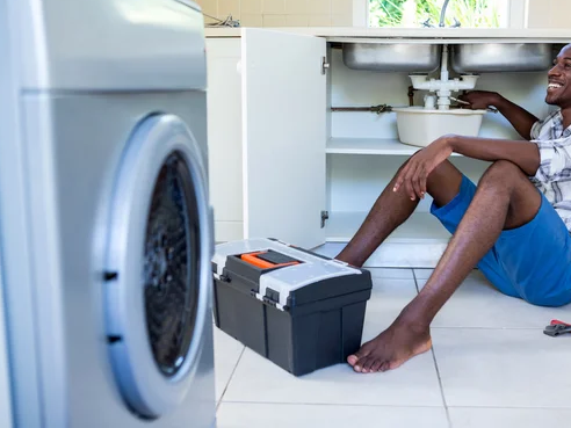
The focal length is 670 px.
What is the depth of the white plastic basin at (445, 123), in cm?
240.8
